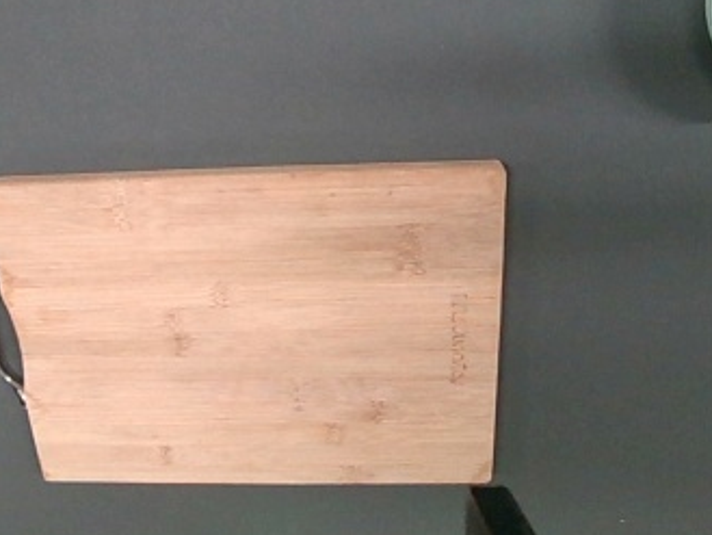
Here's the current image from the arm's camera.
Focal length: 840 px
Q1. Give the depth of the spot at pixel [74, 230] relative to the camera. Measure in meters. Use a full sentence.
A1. From the viewpoint of this photo, the spot at pixel [74, 230] is 0.526 metres away.

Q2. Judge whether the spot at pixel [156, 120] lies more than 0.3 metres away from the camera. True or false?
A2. True

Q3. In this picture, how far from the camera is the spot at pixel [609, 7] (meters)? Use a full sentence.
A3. The distance from the camera to the spot at pixel [609, 7] is 0.482 metres.

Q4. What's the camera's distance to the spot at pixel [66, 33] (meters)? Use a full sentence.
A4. The camera sees the spot at pixel [66, 33] at a depth of 0.482 metres.

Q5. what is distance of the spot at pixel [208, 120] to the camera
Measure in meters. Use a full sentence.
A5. Along the camera's viewing axis, the spot at pixel [208, 120] is 0.508 metres out.

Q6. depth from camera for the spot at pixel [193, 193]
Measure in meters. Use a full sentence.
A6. The spot at pixel [193, 193] is at a depth of 0.515 metres.

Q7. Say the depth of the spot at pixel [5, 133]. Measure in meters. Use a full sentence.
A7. The estimated depth of the spot at pixel [5, 133] from the camera is 0.510 metres.

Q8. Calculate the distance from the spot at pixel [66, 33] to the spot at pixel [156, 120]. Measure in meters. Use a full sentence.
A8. The segment joining the spot at pixel [66, 33] and the spot at pixel [156, 120] has a length of 0.074 metres.

